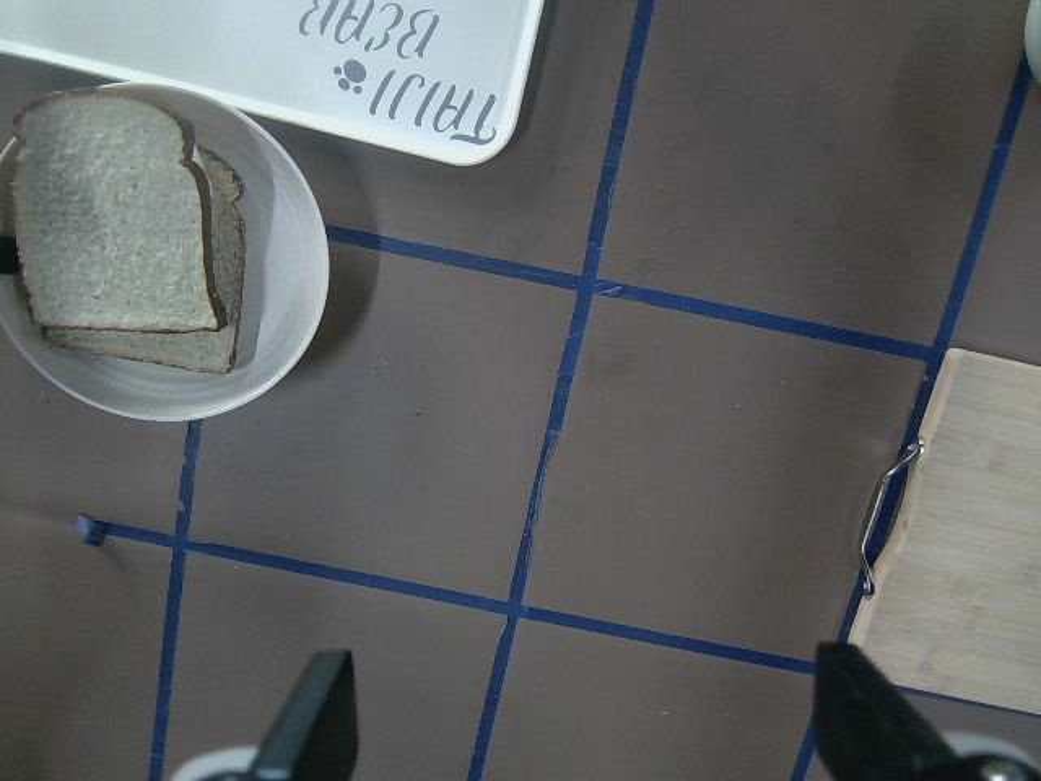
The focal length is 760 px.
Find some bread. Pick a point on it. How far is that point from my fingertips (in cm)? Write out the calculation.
Where the fingertips would meet: pixel (579, 663), depth ≈ 16.0 cm
Bread: pixel (114, 231), depth ≈ 42.5 cm
Ahead = object depth − fingertip depth = 42.5 − 16.0 = 26.5 cm
Right of the fingertips ≈ -24.2 cm
Down from the fingertips ≈ -14.7 cm
Straight-line distance = √(ahead² + right² + down²) = √(26.5² + (-24.2)² + (-14.7)²) = 38.8 cm
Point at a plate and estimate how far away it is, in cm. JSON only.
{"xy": [287, 248], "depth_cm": 48.4}
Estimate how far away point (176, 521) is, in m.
0.539
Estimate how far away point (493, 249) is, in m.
0.492
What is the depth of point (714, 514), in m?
0.524
